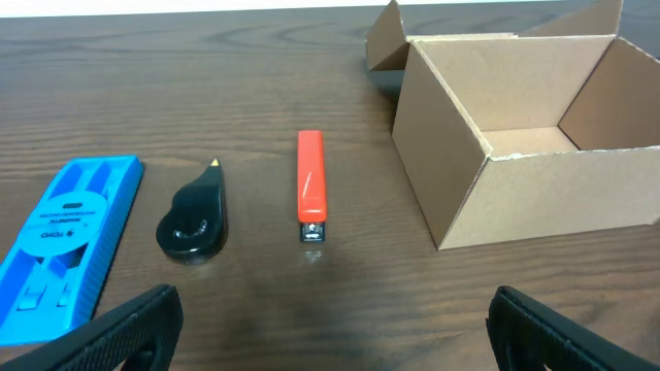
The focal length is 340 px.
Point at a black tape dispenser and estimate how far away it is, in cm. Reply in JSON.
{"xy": [194, 214], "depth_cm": 24.0}
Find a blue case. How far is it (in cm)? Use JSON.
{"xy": [62, 242], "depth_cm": 21.4}
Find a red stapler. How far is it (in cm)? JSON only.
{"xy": [310, 186], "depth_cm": 23.7}
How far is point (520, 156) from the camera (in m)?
0.181
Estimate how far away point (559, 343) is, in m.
0.067
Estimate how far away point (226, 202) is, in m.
0.275
